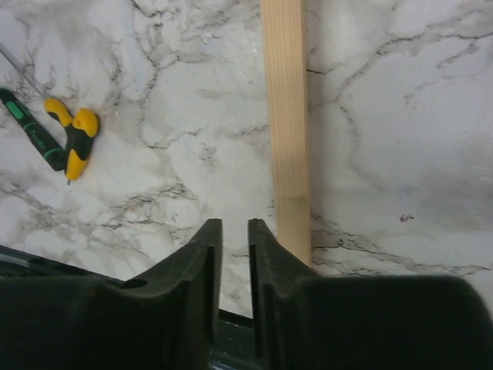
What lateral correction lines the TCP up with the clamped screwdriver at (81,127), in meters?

0.127 meters to the left

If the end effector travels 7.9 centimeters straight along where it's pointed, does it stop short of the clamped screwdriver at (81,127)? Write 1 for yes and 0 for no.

1

